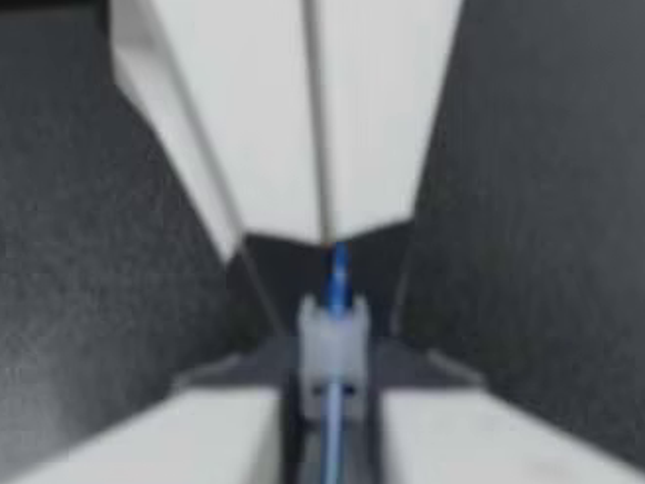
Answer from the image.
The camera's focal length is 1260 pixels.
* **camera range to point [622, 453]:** 29 cm
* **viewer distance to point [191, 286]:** 31 cm
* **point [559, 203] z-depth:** 33 cm
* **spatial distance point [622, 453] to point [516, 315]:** 4 cm
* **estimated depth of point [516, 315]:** 31 cm
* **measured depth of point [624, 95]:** 34 cm
